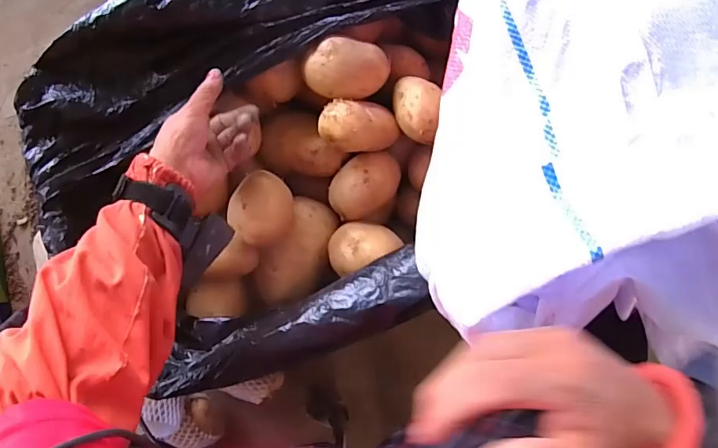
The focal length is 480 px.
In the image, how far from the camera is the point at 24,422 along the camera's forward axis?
187 mm

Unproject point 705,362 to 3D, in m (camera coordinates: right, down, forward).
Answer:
(0.204, 0.068, 0.217)

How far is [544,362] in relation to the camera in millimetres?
181

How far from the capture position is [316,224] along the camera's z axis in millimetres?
521

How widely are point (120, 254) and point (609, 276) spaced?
1.106 feet

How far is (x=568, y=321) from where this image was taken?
336mm

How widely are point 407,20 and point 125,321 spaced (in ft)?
1.508

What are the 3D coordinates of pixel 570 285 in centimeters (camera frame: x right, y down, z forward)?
(15.7, 4.0, 33.1)

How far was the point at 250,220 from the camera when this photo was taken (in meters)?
0.449

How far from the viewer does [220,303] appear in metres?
0.518

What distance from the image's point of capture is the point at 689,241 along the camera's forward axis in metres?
0.292

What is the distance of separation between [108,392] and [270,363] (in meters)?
0.186

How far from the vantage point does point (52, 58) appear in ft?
1.313

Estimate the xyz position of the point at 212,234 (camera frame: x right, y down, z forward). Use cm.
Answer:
(-12.3, 0.8, 39.4)

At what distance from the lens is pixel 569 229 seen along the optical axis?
0.244 meters
